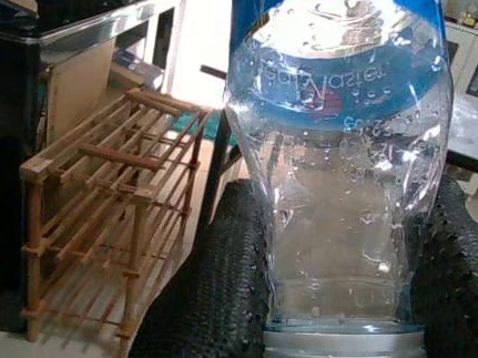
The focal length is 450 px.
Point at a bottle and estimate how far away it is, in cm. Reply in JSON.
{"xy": [342, 139], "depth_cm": 8.5}
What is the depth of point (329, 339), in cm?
6.8
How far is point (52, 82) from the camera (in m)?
0.882
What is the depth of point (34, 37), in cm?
79.1
